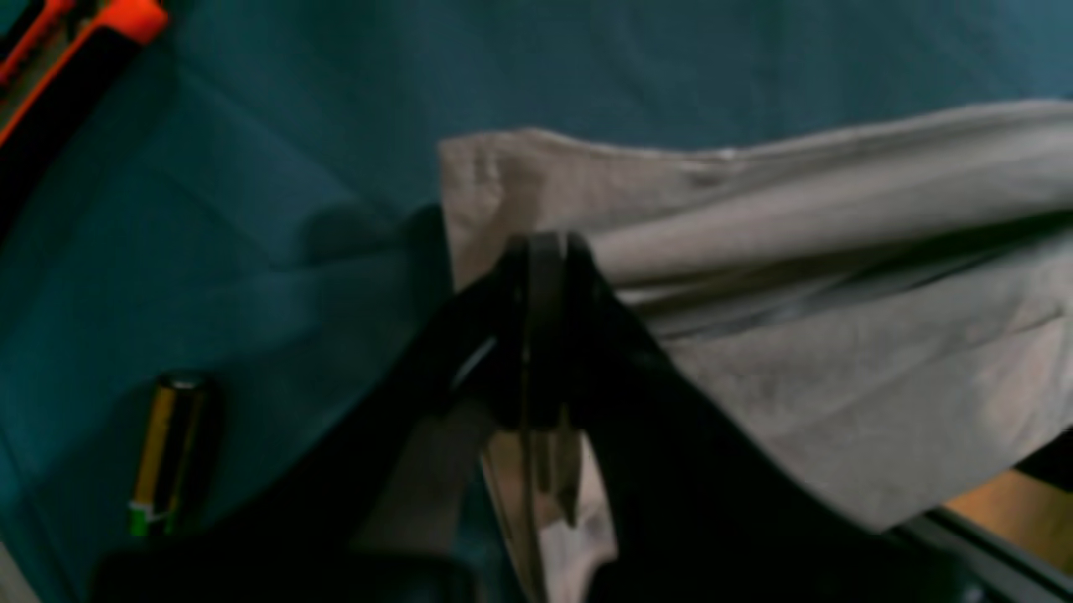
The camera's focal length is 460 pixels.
| length (the battery at pixel (169, 453)) | 2.1 in. |
